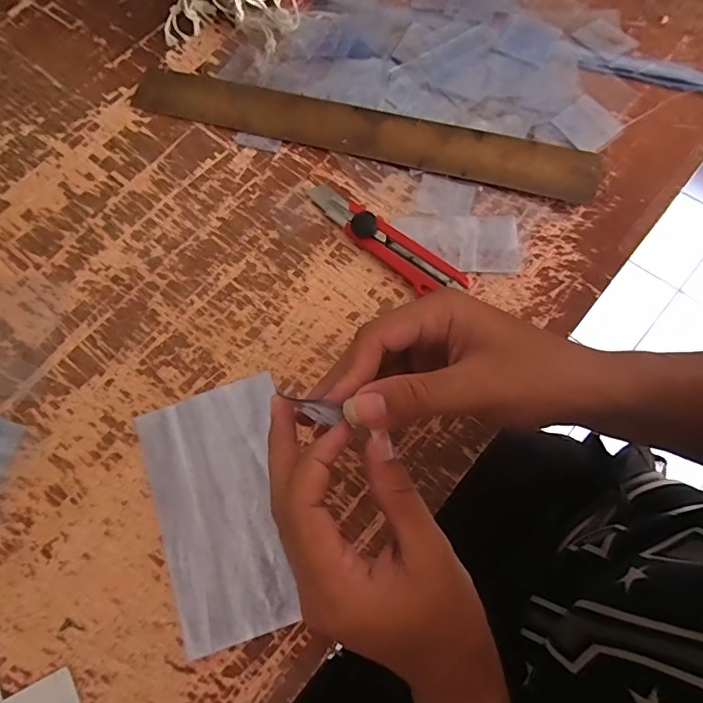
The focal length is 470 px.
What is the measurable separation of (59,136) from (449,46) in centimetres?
38.7

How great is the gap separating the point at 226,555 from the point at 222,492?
4.2 centimetres

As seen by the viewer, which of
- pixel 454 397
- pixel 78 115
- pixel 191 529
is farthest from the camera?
pixel 78 115

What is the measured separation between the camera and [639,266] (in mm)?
1390

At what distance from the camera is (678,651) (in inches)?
9.86

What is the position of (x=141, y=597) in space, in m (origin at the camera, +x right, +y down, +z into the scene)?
(-0.143, 0.167, 0.319)

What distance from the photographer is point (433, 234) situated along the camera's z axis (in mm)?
401

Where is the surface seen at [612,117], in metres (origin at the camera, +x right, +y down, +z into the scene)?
(0.242, -0.217, 0.435)

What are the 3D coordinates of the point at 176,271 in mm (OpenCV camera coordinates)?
(-149, -68, 399)

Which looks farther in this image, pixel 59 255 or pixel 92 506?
pixel 59 255

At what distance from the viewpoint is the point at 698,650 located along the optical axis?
240 millimetres

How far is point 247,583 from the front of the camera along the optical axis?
0.32m

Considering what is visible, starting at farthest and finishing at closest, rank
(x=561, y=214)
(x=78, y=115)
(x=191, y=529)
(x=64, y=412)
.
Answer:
(x=78, y=115), (x=561, y=214), (x=64, y=412), (x=191, y=529)

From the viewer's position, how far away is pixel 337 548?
0.21 m

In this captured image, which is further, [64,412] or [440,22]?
[440,22]

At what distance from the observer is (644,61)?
0.44 meters

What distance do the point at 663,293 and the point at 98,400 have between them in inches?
59.69

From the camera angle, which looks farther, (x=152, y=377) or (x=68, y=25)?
(x=68, y=25)

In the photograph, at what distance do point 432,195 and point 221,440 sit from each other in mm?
272

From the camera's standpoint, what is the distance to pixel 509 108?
434mm

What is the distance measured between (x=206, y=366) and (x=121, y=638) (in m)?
0.19

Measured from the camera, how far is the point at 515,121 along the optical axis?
42.6 centimetres

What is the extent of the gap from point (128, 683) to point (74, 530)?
0.11 meters
